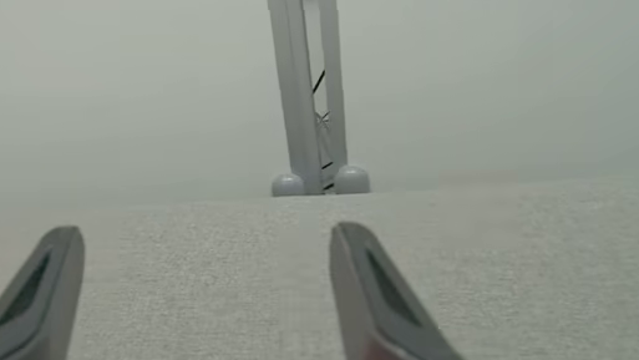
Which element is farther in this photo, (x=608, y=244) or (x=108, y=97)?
(x=108, y=97)

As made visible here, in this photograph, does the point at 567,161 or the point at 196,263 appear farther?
the point at 567,161

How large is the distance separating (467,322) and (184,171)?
1.647 feet

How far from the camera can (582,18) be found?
0.645 meters

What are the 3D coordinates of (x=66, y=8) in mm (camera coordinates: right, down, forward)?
(-278, -191, 643)

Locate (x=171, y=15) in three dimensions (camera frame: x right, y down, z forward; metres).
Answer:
(-0.159, -0.177, 0.646)

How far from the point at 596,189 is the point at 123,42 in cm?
48.3

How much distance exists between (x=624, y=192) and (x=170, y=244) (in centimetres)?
27.5

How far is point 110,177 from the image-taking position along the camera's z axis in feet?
2.429

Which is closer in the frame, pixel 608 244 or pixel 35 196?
pixel 608 244

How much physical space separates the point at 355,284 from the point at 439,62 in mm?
602

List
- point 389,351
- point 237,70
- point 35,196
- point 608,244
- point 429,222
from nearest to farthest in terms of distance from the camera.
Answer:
1. point 389,351
2. point 608,244
3. point 429,222
4. point 237,70
5. point 35,196

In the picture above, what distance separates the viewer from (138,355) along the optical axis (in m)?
0.280

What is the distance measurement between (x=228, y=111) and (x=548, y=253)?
43.2 centimetres

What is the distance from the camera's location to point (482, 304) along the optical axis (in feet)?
1.006

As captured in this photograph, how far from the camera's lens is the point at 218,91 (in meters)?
0.687

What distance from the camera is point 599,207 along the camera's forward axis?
388 millimetres

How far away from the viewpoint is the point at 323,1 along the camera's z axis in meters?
0.647

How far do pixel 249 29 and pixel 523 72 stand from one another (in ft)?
0.924

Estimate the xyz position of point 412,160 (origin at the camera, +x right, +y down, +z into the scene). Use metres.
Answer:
(0.101, -0.022, 0.730)

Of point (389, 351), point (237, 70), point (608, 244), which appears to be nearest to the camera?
point (389, 351)

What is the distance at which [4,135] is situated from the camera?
717mm

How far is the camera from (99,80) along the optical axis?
68.1 centimetres
